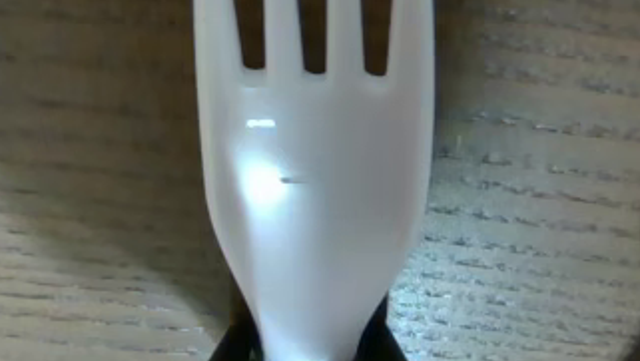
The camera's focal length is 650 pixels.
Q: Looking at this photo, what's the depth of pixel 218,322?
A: ~3.8 inches
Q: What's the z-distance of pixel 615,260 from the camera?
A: ~3.6 inches
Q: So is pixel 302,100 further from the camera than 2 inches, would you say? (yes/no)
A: yes
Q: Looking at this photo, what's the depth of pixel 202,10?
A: ~2.6 inches
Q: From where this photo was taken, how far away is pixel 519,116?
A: ~3.0 inches
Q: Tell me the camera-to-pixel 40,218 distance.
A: ~3.3 inches
